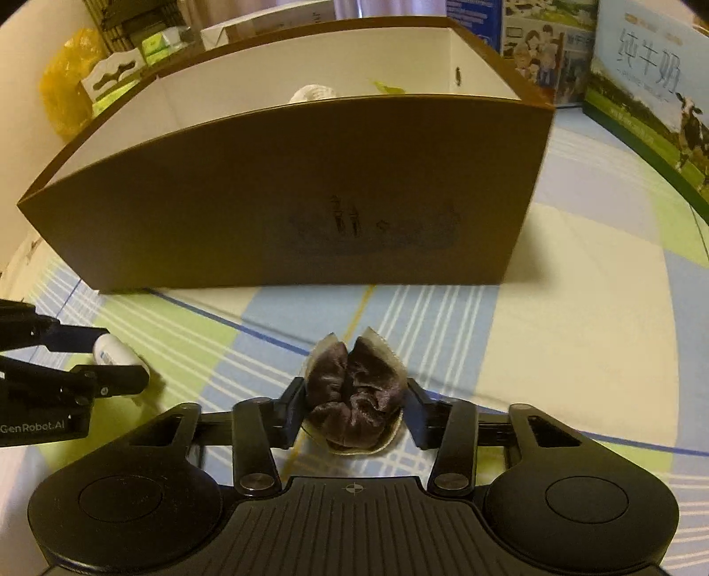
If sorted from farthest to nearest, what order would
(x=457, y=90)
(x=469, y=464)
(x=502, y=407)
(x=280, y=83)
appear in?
(x=280, y=83), (x=457, y=90), (x=502, y=407), (x=469, y=464)

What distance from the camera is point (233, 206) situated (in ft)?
0.50

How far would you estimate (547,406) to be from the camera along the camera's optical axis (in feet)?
0.48

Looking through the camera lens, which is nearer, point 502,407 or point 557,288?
point 502,407

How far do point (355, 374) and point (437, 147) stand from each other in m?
0.10

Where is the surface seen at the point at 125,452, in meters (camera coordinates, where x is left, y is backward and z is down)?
(0.052, -0.057, 0.033)

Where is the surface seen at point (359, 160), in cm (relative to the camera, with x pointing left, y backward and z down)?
(-0.2, -12.6, -6.0)

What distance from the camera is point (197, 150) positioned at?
12.2 centimetres

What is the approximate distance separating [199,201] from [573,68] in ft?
1.49

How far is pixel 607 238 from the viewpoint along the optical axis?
201mm

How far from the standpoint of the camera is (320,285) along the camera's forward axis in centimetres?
20.7

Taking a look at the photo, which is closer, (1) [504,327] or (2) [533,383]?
(2) [533,383]

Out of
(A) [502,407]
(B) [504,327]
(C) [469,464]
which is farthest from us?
(B) [504,327]

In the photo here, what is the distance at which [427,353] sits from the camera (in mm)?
174

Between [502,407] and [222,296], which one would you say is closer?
[502,407]

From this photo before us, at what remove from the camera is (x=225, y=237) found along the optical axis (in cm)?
17.1

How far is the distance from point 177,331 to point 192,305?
0.02m

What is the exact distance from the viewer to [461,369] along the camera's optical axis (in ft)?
0.55

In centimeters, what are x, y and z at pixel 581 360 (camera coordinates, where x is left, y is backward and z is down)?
(-13.1, -15.7, 3.1)

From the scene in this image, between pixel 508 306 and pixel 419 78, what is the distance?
0.26 meters

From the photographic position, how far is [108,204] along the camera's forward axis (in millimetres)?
146

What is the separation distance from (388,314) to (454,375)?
2.04 inches

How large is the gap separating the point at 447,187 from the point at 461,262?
5.5 cm
